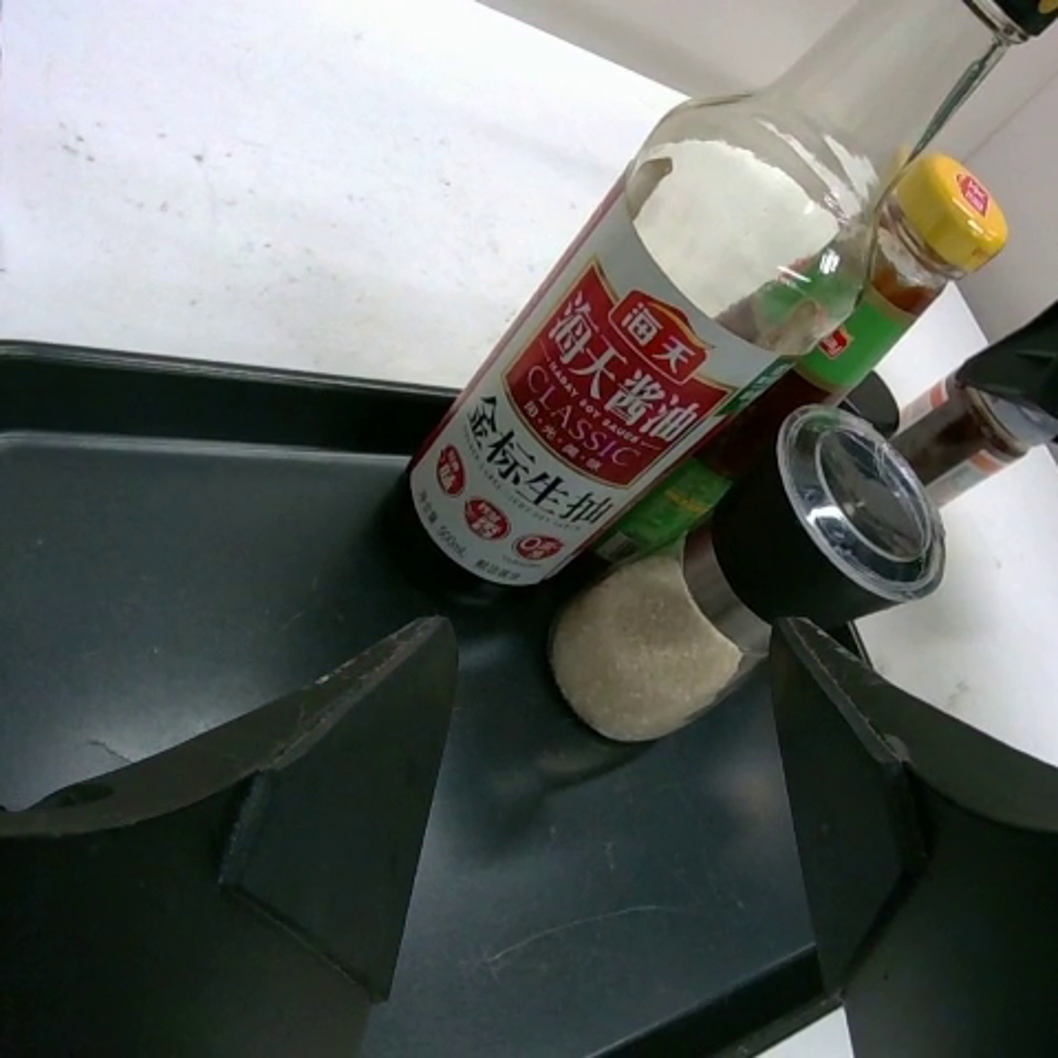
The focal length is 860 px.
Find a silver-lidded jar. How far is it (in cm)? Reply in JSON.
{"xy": [832, 538], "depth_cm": 22.1}
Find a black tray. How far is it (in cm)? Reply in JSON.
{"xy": [170, 556], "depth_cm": 25.2}
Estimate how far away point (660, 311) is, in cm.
19.6
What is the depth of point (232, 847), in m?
0.073
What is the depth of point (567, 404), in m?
0.223
